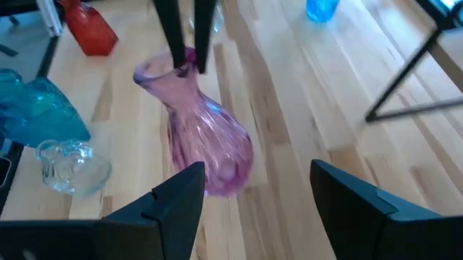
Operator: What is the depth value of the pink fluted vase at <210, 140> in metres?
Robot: about 0.15 m
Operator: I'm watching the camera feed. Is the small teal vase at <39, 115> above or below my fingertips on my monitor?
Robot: above
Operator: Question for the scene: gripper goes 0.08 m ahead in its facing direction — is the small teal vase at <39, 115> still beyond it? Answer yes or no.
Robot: yes
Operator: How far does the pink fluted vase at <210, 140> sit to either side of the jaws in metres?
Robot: left: 0.03 m
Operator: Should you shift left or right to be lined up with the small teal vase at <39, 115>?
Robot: left
